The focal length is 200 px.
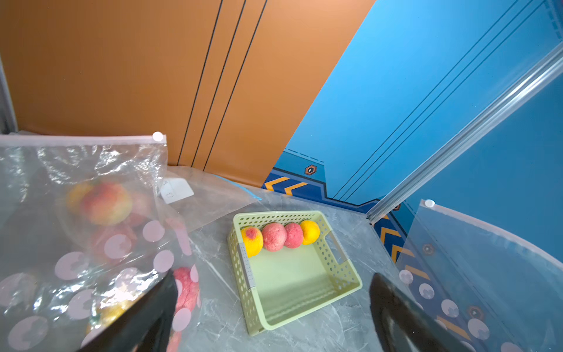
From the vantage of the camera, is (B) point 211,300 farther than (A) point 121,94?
No

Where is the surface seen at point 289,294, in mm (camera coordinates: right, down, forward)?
(32, 263, 454)

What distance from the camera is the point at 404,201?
2.801ft

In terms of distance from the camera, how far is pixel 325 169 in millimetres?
710

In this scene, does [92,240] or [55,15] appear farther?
[55,15]

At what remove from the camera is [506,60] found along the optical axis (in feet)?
1.831

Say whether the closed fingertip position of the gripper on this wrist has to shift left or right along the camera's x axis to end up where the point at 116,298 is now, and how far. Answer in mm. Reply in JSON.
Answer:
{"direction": "left", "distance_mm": 185}

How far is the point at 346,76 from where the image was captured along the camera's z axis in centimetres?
50.0

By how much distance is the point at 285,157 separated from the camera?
633 mm

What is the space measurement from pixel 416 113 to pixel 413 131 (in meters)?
0.071

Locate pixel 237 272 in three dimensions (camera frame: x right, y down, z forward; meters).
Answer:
(-0.079, 0.195, 0.412)

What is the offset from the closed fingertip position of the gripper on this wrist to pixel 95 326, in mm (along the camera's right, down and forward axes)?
(-197, 107, 120)

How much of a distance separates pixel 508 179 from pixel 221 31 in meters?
0.893

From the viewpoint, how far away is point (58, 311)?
20.1cm

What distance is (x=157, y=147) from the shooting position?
34.4cm

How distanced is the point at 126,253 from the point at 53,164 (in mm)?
147

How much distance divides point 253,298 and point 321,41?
50.0 cm

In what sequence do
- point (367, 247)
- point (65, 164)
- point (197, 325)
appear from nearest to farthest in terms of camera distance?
point (65, 164)
point (197, 325)
point (367, 247)

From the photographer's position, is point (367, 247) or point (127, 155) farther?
point (367, 247)

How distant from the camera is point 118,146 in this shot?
308mm

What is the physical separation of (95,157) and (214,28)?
29.7 cm

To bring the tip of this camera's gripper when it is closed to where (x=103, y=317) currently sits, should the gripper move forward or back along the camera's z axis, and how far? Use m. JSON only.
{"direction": "forward", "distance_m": 0.125}

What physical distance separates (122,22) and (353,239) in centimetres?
82.9

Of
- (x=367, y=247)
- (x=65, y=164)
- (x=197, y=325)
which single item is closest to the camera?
(x=65, y=164)

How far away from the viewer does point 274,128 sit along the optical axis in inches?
21.90

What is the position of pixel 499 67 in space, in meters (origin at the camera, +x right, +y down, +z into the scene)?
(0.648, -0.282, 0.570)

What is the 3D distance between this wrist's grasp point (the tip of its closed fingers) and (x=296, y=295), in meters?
0.429
